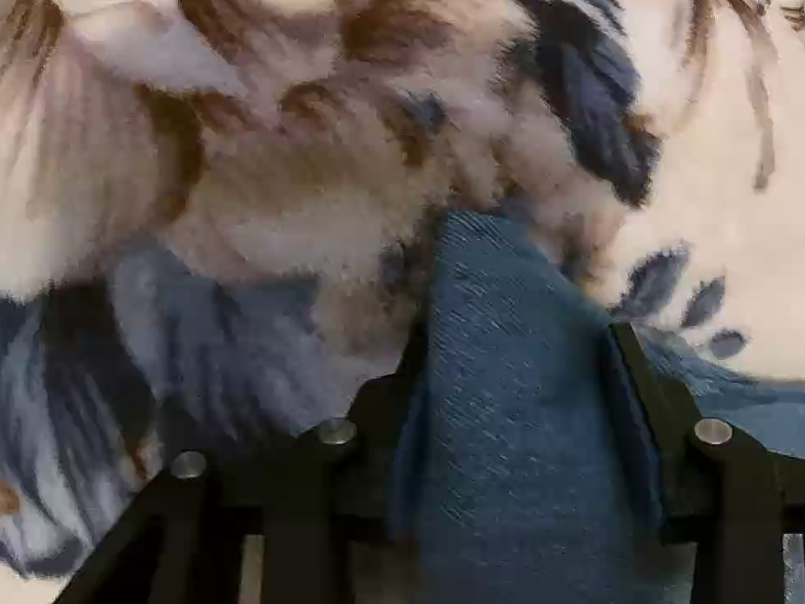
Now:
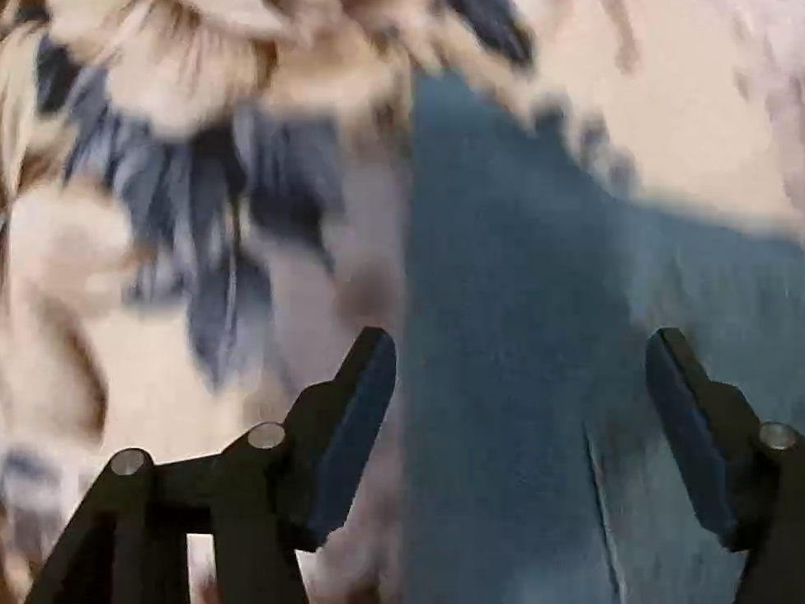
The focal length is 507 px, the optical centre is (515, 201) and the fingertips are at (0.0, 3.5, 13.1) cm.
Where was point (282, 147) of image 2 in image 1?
[215, 333]
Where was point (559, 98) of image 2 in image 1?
[681, 235]
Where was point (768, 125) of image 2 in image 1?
out of view
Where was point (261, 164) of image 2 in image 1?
[174, 363]
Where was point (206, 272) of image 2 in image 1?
[99, 536]
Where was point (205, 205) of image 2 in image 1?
[77, 431]
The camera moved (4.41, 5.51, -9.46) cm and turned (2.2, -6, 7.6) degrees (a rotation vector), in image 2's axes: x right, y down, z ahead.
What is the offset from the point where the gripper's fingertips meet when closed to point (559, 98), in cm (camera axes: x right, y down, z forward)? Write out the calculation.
In image 1: (681, 235)
Lens distortion: small
Without the rotation = (681, 235) rotated by (-2.2, 6, -7.6) degrees = (747, 230)
Parallax in x = 747 - 559 = 188 px
Pixels from centre = 747 - 515 = 232 px
Depth = (focal length · move right - pixels from centre · move ahead) / parallax = (507 · 4.41 - 232 · (-9.46)) / 188 = (2235.87 - (-2194.72)) / 188 = 4430.59 / 188 = 23.6 cm
Right of the camera = (x - centre x) · depth / focal length = (559 - 515) · 23.6 / 507 = 2.0 cm
Down from the camera = (y - centre y) · depth / focal length = (98 - 201) · 23.6 / 507 = -4.8 cm
Offset = (right, down, depth) - fingertips = (2.0, -4.8, 23.6) - (0.0, 3.5, 13.1) = (2.0, -8.3, 10.5) cm
Between the fingers? no
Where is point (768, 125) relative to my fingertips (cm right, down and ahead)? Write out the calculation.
In image 1: out of view, so can't triangulate
Depth ≈ 28.1 cm
Right of the camera ≈ 15.5 cm
Down from the camera ≈ -4.7 cm
Offset = (right, down, depth) - fingertips = (15.5, -4.7, 28.1) - (0.0, 3.5, 13.1) = (15.5, -8.2, 15.0) cm
Between the fingers? no
